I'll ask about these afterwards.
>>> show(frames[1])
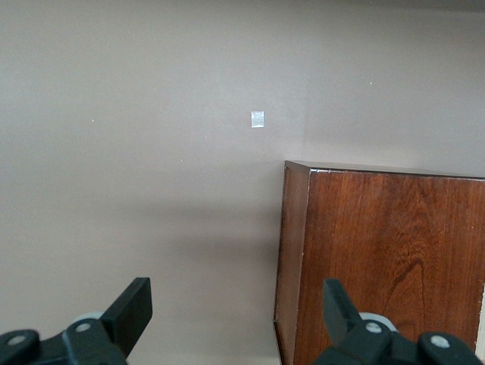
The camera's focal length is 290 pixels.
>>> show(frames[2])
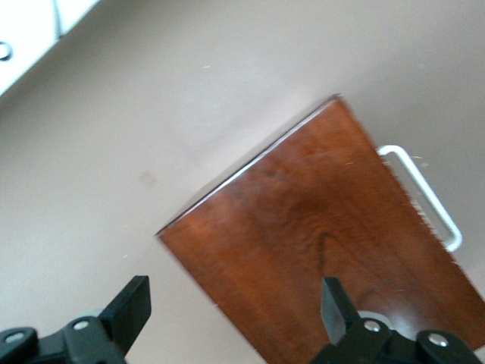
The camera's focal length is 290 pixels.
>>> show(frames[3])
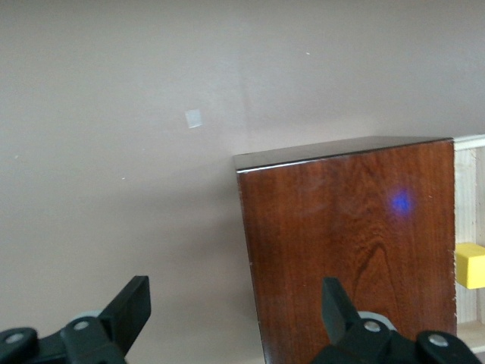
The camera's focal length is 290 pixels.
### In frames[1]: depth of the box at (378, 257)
Somewhere near 385 millimetres.

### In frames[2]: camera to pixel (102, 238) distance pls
It's about 583 millimetres away.

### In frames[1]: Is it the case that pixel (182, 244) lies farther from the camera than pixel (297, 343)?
yes

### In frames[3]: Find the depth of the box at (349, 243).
About 350 millimetres from the camera.

